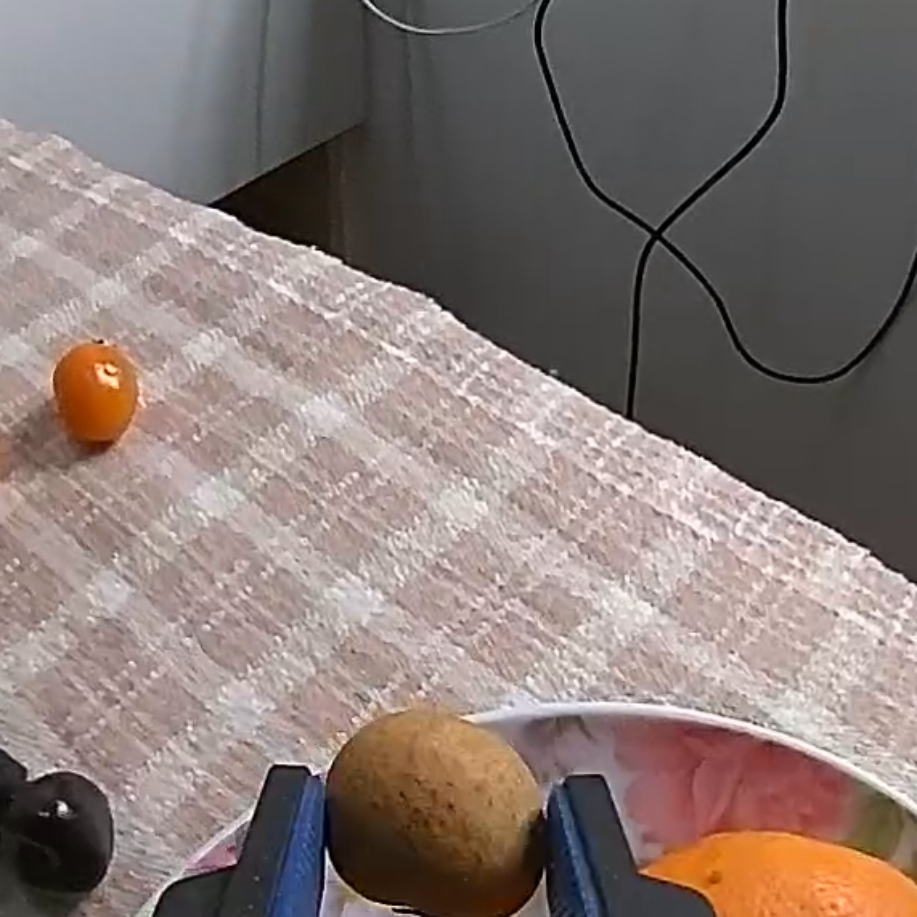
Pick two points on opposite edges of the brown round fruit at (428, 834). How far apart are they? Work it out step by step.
Real size ≈ 2.6 cm
Edges: (390, 908), (486, 728)
Size in the image = √((486 − 390)² + (908 − 728)²) = 204 px
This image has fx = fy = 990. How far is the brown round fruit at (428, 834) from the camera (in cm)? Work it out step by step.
Distance from the camera = focal length × real size / size in the image = 990 × 2.6 / 204 = 12.6 cm
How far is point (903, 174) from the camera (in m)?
0.418
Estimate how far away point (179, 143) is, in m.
0.528
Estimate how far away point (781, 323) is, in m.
0.522
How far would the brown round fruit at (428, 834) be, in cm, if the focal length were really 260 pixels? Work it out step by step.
Distance from the camera = focal length × real size / size in the image = 260 × 2.6 / 204 = 3.3 cm
